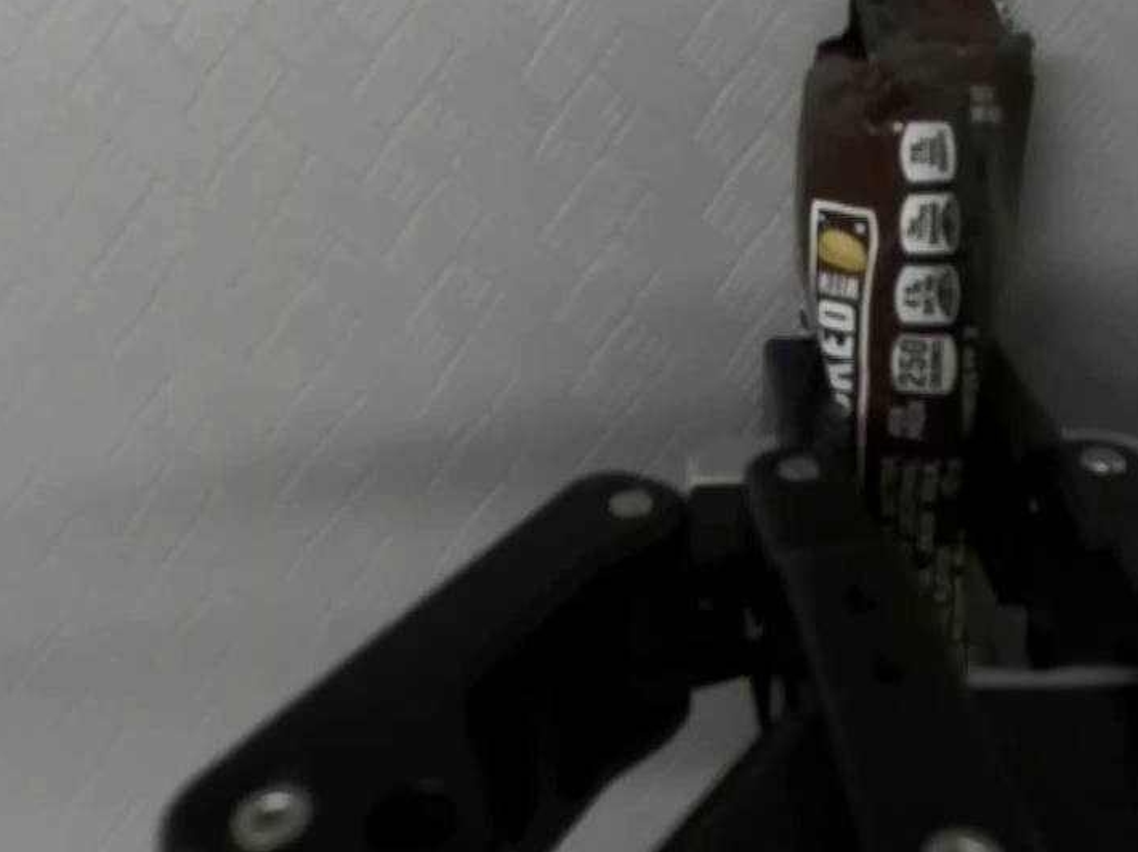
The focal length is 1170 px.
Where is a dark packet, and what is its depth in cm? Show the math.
Pixel: (922, 76)
Opposite edges: (804, 279), (993, 300)
Span in the image = √((993 - 804)² + (300 - 279)²) = 190 px
Actual span ≈ 2.2 cm
Distance = focal length · actual span / span in the image = 1170 · 2.2 / 190 = 13.5 cm
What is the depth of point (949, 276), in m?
0.134
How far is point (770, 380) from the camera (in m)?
0.152
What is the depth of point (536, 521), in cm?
11.6
